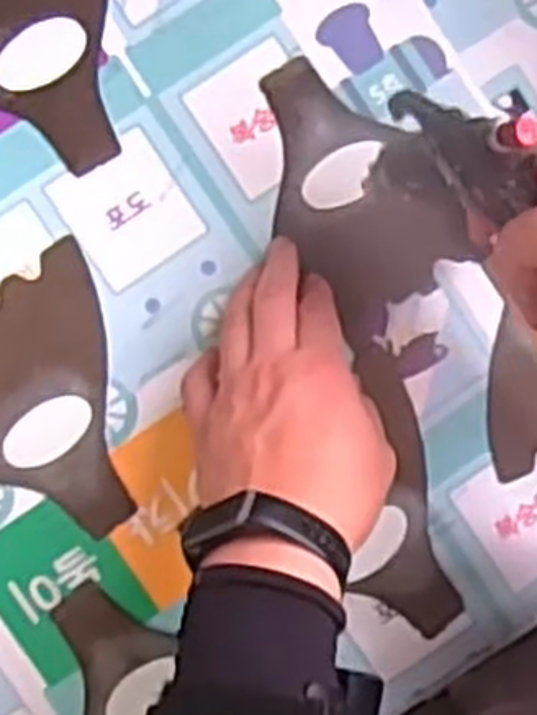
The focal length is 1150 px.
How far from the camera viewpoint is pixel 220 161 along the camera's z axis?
0.591 m

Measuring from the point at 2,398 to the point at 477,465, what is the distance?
25.3 cm

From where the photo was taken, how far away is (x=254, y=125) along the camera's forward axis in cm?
59.0

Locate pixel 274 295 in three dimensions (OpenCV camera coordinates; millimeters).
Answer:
(3, -30, 552)

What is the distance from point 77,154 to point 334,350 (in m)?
0.172

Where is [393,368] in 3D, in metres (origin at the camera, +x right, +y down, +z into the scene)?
(0.066, 0.005, 0.610)

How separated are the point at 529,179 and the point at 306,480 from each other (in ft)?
0.511

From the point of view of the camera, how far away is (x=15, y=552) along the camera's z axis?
0.615 m

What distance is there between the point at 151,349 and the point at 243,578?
17.6 centimetres

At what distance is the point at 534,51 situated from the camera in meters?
0.597

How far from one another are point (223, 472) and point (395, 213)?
0.179 meters

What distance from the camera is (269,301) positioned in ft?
1.807

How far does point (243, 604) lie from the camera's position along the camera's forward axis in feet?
1.490

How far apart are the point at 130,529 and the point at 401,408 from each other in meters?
0.156

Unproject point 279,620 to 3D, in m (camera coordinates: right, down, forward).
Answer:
(0.004, 0.100, 0.451)

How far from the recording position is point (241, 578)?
462 mm

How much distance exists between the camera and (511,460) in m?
0.623

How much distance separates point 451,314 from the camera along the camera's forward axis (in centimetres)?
61.0
